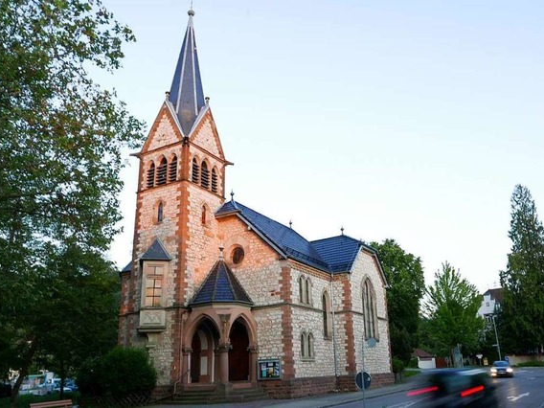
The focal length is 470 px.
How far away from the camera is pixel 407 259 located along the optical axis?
149 ft

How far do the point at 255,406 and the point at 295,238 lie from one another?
49.2ft

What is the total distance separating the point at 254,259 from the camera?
2686cm

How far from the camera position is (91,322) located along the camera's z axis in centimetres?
2977

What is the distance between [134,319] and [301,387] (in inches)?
372

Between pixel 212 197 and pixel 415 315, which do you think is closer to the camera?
pixel 212 197

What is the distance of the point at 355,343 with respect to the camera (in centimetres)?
2863

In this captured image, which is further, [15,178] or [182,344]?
[182,344]

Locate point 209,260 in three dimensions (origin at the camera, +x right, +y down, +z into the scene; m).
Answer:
(-3.63, 3.24, 27.30)

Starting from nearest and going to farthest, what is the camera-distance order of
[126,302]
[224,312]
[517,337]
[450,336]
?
[224,312] → [126,302] → [450,336] → [517,337]

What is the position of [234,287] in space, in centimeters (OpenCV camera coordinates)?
(-208, 460, 2589)

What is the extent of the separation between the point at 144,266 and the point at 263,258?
21.3 ft

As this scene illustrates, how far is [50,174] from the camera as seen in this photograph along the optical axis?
41.2 ft

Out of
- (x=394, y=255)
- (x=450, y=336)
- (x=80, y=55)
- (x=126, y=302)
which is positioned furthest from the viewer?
(x=394, y=255)

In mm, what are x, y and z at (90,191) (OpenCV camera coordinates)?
(-5067, -361, 13222)

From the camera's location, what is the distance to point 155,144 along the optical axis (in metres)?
29.1

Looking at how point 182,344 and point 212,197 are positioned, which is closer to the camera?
point 182,344

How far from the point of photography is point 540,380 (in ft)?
91.8

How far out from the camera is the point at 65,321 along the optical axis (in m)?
28.2

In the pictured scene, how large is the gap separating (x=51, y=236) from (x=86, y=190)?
6.99 metres

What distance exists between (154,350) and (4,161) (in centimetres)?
1460

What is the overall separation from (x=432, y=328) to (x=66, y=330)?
27905 mm

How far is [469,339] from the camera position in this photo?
3809 cm
